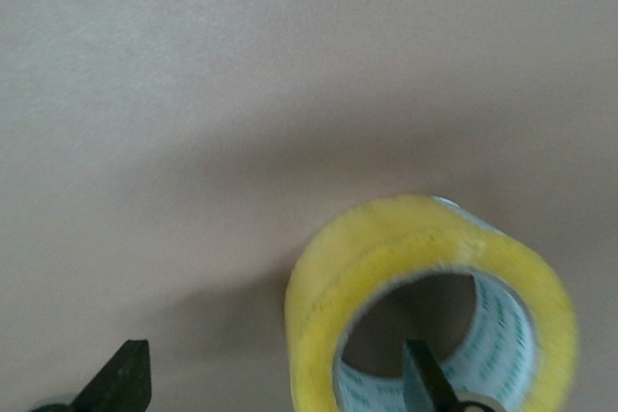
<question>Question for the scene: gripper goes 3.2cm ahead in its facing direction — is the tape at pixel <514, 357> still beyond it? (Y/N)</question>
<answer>N.</answer>
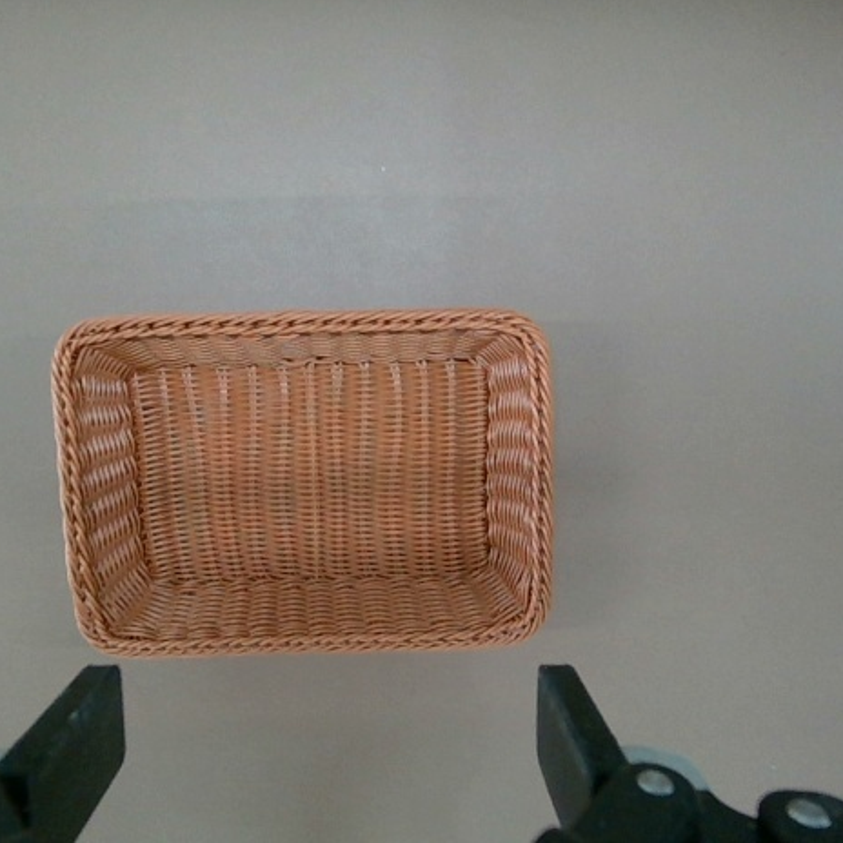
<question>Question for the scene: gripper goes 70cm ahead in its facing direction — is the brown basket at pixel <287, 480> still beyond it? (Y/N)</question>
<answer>N.</answer>
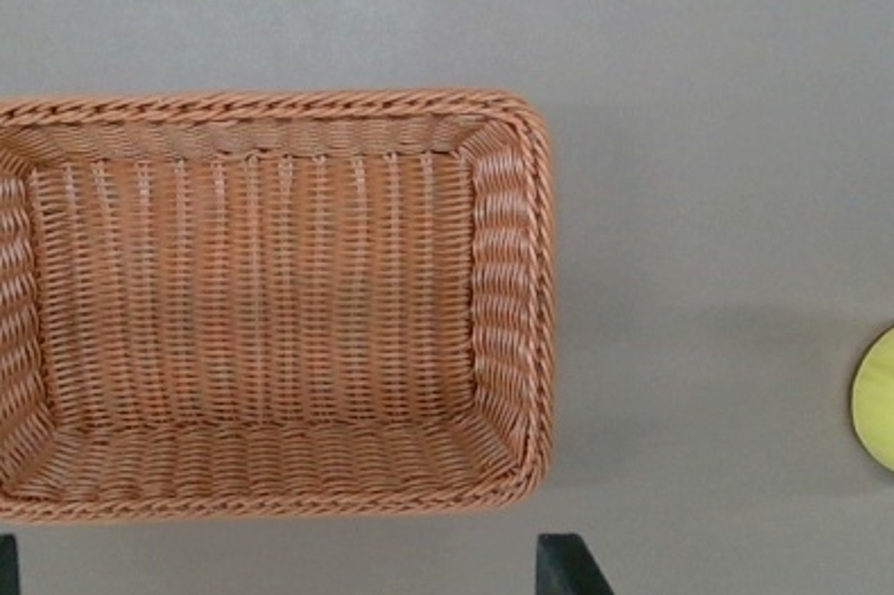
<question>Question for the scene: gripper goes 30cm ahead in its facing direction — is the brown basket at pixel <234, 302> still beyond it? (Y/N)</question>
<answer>Y.</answer>
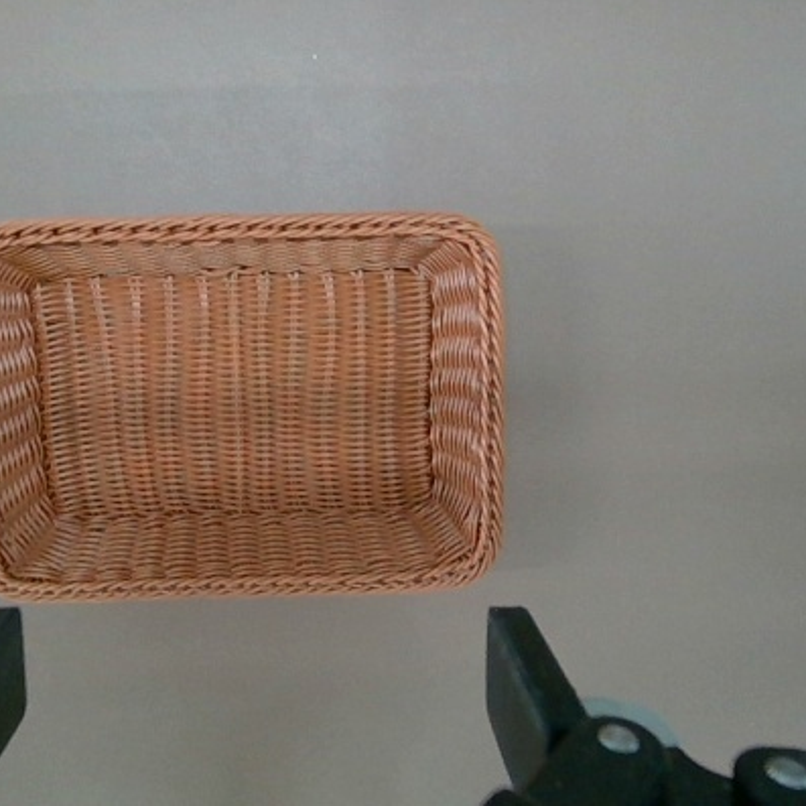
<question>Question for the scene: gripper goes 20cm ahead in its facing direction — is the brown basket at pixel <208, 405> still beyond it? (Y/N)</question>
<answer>Y.</answer>
